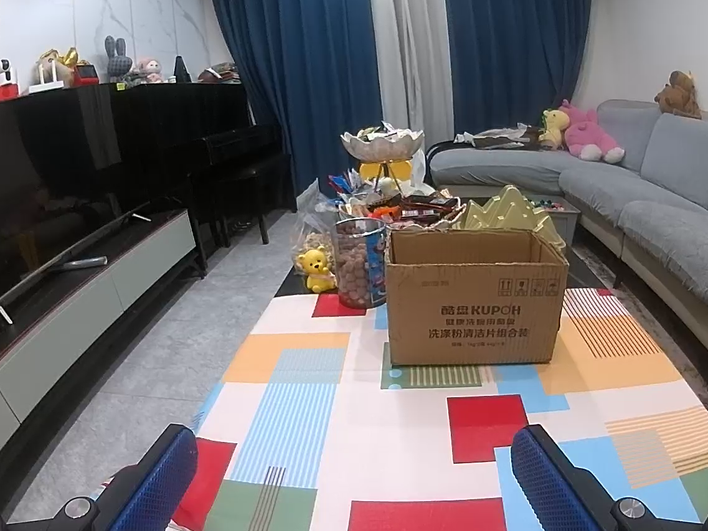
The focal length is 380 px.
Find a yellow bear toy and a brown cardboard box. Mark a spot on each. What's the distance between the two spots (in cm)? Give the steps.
Yellow bear toy: at (312, 262), depth: about 73.3 cm
Brown cardboard box: at (467, 296), depth: about 45.8 cm
Gap in the image plane: about 23.6 cm
Depth gap = 73.3 - 45.8 = 27.5 cm
Distance = sqrt(gap in the image plane^2 + depth gap^2) = sqrt(23.6^2 + 27.5^2) = 36.2 cm
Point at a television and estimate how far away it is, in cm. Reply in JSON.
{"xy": [42, 172], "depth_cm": 108.2}
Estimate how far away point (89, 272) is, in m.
1.180
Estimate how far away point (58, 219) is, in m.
1.227
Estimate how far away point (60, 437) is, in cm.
98.1
